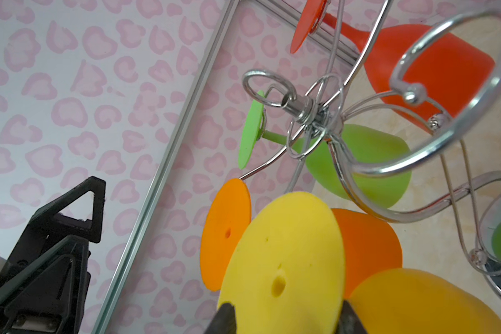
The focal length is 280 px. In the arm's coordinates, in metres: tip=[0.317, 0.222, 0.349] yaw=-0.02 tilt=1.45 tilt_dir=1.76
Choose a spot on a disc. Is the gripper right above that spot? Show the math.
Disc: pixel (231, 209)
Where the gripper would land: (290, 321)
Error right in the picture ≈ -0.073 m
Error up in the picture ≈ 0.098 m
Picture right, in the arm's axes = (cos(yaw), sin(yaw)) = (cos(-0.02), sin(-0.02)) = (1.000, -0.020)
Picture up, in the arm's axes = (-sin(yaw), cos(yaw)) = (0.020, 1.000)
Move = error right × picture right + error up × picture up = -0.073 × (1.000, -0.020) + 0.098 × (0.020, 1.000) = (-0.071, 0.099) m
Target = tip + move = (0.317, 0.222) + (-0.071, 0.099) = (0.246, 0.321) m
Distance to move = √((-0.071)² + 0.099²) = 0.122 m
Lined up (within 0.02 m)? 0.122 ≥ 0.02, so no
